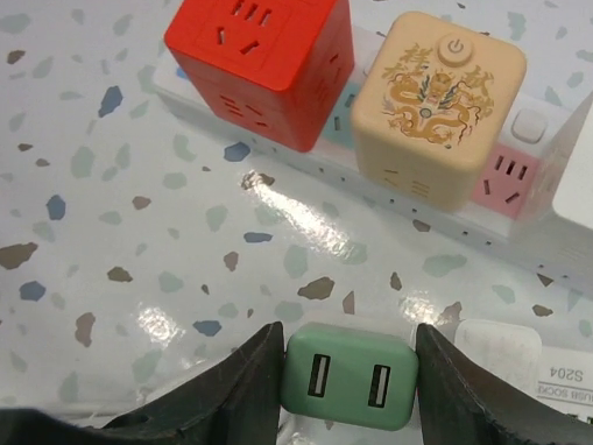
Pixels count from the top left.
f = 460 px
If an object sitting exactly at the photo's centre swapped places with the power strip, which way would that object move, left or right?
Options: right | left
right
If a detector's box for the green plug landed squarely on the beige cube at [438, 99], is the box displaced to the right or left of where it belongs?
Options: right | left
right
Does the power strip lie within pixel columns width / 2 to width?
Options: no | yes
yes
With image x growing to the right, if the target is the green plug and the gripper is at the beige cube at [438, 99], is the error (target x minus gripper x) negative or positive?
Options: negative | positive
negative
